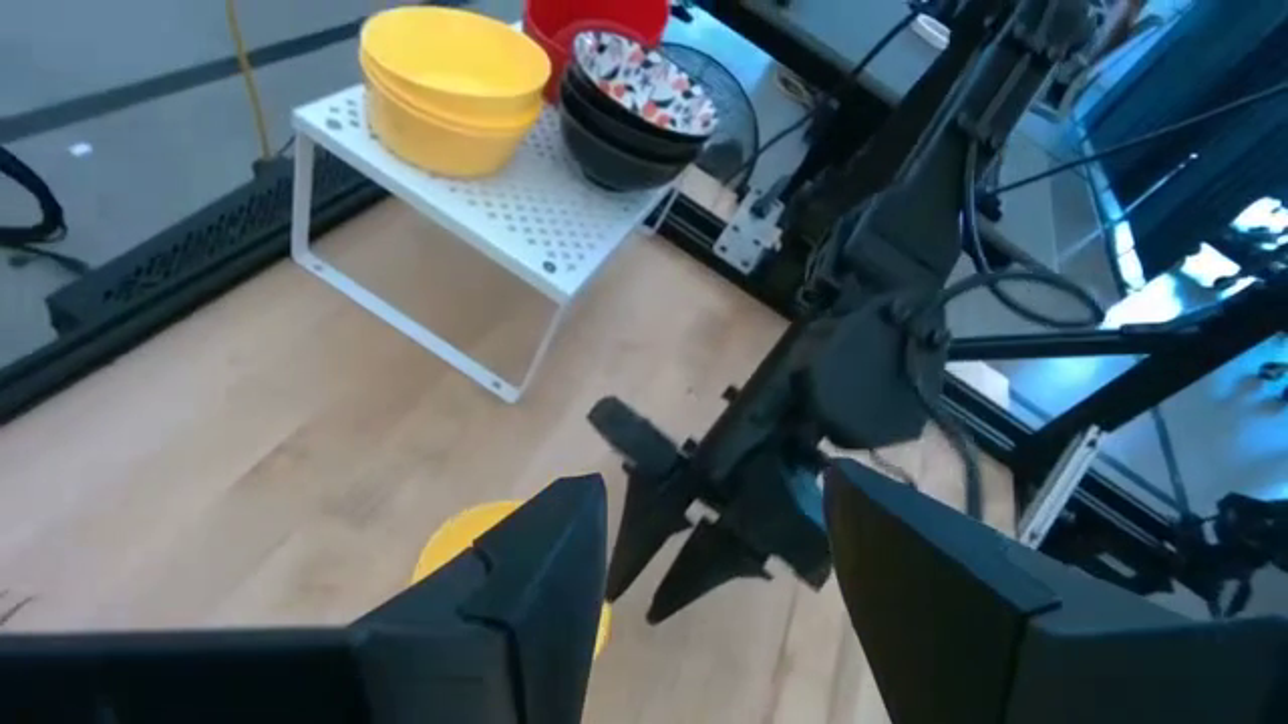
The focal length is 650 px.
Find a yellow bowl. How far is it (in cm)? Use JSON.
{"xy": [471, 63], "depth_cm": 44.3}
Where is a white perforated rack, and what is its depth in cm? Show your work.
Pixel: (548, 224)
Edge pixels: (302, 106), (583, 291)
Size in pixels = sqrt((583 - 302)**2 + (291 - 106)**2) = 336 px
Real size ~ 21.9 cm
Distance from the camera = focal length * real size / size in pixels = 650 * 21.9 / 336 = 42.4 cm
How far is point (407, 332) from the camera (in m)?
0.52
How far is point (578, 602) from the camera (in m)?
0.08
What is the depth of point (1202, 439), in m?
3.28
